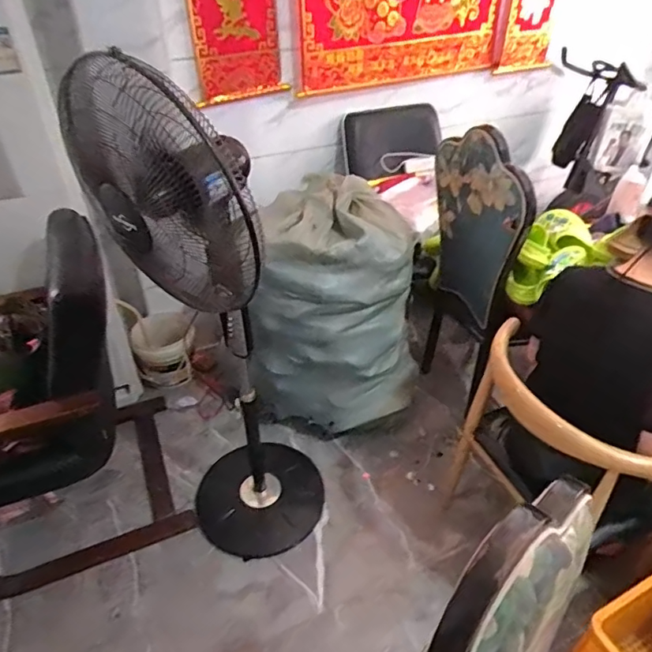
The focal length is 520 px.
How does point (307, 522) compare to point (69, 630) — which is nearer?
point (69, 630)

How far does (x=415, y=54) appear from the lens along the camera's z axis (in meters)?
2.37

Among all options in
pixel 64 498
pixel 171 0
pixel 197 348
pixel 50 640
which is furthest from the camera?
pixel 197 348

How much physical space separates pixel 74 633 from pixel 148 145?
55.68 inches

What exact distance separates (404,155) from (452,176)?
2.852ft

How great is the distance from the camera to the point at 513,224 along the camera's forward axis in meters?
1.53

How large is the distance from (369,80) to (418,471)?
170.4cm

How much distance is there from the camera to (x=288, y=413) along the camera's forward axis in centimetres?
198.8

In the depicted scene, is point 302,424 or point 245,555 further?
point 302,424

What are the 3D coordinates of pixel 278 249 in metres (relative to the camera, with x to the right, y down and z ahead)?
(-0.141, -0.228, 1.525)

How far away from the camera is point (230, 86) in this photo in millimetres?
2057

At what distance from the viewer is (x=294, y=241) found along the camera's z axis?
1602 millimetres

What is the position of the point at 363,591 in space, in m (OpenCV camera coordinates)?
(0.115, 0.817, 1.585)

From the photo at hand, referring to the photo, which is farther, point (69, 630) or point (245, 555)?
point (245, 555)

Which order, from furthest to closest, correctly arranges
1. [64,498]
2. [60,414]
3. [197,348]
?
1. [197,348]
2. [64,498]
3. [60,414]

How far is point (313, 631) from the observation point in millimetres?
1516

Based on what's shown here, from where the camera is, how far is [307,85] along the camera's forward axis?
7.208ft

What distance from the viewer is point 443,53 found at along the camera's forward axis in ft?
8.02

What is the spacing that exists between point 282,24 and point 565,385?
1.69 meters

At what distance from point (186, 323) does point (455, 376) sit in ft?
4.26

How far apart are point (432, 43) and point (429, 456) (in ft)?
6.07

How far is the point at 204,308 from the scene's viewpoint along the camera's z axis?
3.864 ft

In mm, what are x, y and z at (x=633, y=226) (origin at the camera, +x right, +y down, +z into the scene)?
(942, -304, 1579)
